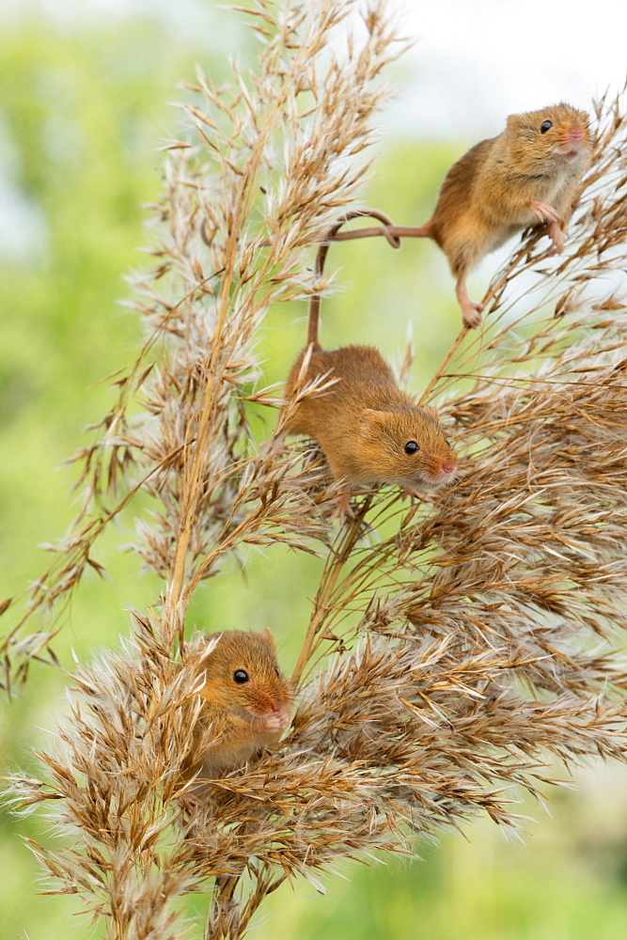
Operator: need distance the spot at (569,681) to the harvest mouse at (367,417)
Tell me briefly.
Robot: Just about 0.091m.
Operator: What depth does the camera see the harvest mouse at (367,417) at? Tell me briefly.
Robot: Somewhere near 0.360m.
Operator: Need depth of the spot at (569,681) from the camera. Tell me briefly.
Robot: The depth is 0.327m.
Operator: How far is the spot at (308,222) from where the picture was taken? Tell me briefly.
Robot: 0.317m from the camera.
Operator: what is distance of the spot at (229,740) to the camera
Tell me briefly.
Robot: The spot at (229,740) sits about 0.332m away.
